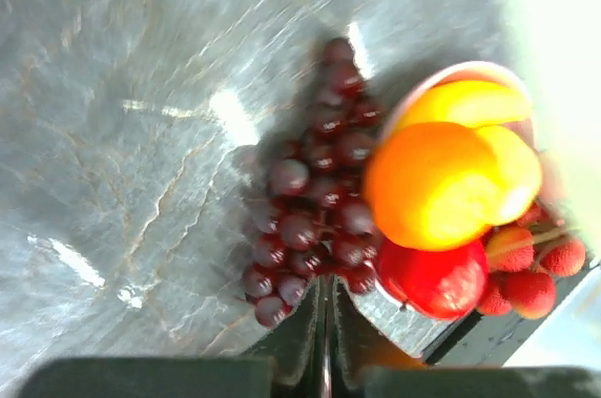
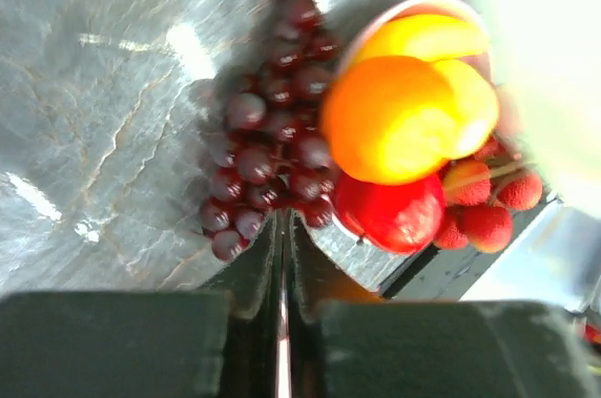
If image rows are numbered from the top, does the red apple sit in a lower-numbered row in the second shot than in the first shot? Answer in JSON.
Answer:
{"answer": "yes"}
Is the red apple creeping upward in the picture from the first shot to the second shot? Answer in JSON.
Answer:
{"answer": "yes"}
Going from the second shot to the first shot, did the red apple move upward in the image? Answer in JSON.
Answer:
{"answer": "no"}
